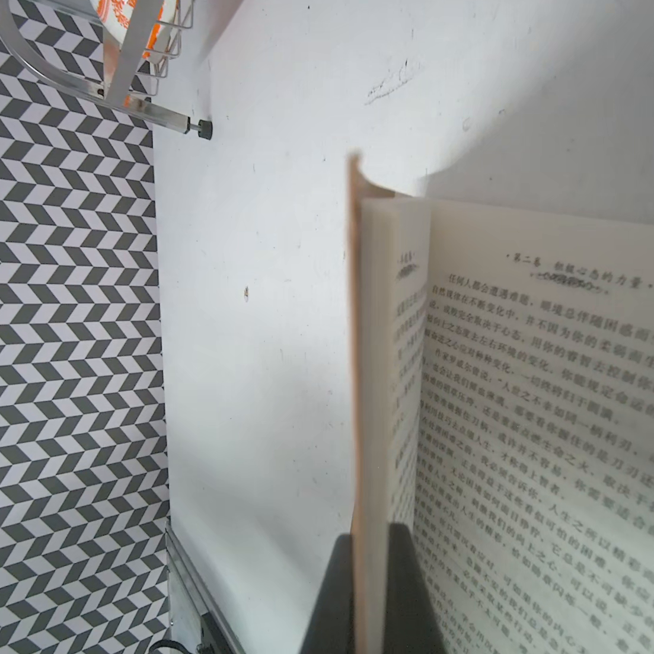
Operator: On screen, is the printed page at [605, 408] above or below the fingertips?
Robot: Above.
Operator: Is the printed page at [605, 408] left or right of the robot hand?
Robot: Right.
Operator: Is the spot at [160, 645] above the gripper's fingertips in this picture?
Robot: Nope.
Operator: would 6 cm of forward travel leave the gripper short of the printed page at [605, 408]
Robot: Nope.
